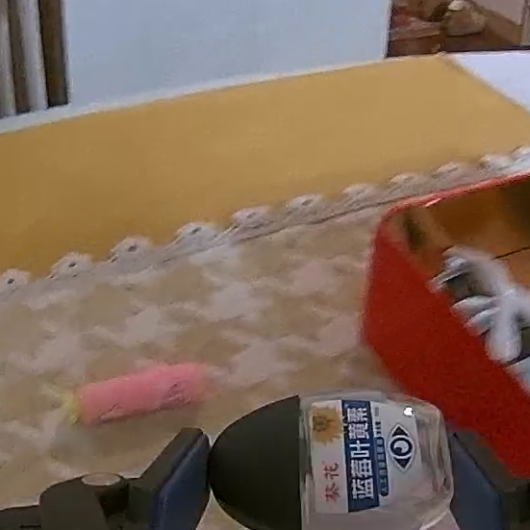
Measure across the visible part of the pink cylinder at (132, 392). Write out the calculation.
Real size ≈ 5.9 cm
Edge pixels: (75, 405), (209, 377)
Apparent size = √((209 − 75)² + (405 − 377)²) = 137 px
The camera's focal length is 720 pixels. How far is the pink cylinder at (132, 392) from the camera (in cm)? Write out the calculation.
Depth = focal length × real size / apparent size = 720 × 5.9 / 137 = 31.0 cm
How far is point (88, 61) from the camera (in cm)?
115.9
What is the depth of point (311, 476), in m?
0.136
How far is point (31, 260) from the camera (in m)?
0.375
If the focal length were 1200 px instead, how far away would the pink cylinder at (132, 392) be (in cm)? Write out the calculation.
Depth = focal length × real size / apparent size = 1200 × 5.9 / 137 = 51.7 cm
